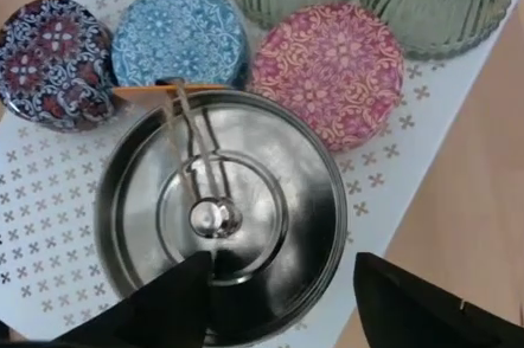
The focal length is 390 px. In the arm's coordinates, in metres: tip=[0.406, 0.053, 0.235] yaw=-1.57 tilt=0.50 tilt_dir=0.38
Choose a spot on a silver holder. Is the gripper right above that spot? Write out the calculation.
Silver holder: at (218, 210)
Spot straight below the gripper: (282, 268)
Gap right in the picture ≈ -0.017 m
Gap up in the picture ≈ 0.016 m
Picture right, in the arm's axes = (cos(yaw), sin(yaw)) = (cos(-1.57), sin(-1.57)) = (0.001, -1.000)
Picture up, in the arm's axes = (-sin(yaw), cos(yaw)) = (1.000, 0.001)
Move = gap right · picture right + gap up · picture up = -0.017 · (0.001, -1.000) + 0.016 · (1.000, 0.001) = (0.016, 0.017) m
New position = tip + move = (0.406, 0.053) + (0.016, 0.017) = (0.422, 0.070) m
Distance to move = √(0.016² + 0.017²) = 0.023 m
Lined up (within 0.02 m)? 0.023 ≥ 0.02, so no
